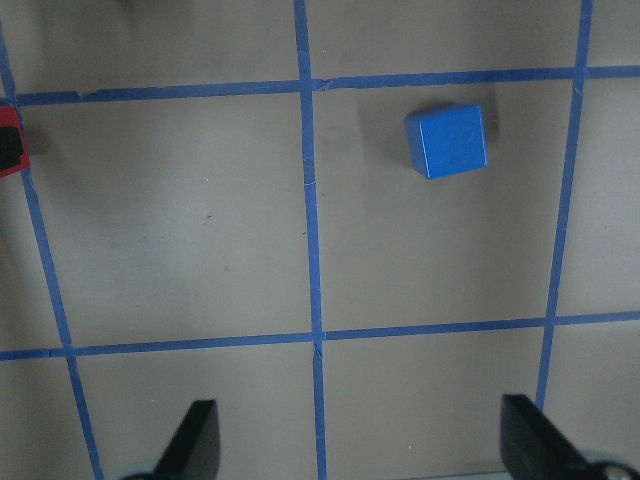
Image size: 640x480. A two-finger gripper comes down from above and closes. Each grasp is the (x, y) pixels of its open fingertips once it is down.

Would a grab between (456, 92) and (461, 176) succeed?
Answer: Yes

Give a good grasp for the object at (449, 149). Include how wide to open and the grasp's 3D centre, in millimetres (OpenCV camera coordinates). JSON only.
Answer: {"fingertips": [[407, 179], [477, 97]], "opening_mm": 87, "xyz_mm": [101, -85, 392]}

